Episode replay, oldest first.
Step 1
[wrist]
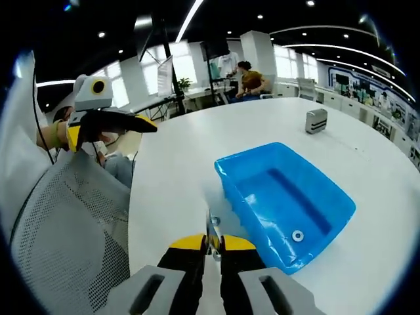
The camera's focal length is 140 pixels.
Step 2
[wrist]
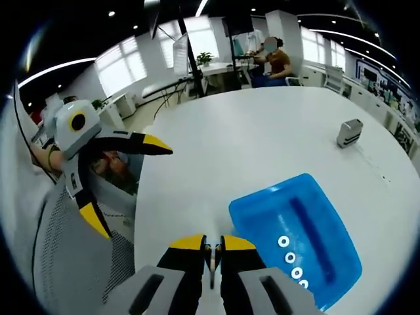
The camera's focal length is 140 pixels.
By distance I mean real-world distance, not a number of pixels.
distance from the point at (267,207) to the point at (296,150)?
16.2cm
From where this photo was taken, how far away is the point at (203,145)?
32.5cm
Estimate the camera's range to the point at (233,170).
25.5cm
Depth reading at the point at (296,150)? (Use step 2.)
25.8cm
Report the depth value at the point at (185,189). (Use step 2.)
24.4cm
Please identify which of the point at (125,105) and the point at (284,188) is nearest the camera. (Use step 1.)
the point at (284,188)
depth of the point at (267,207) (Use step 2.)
17.7cm
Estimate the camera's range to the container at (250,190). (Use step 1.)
20.7cm
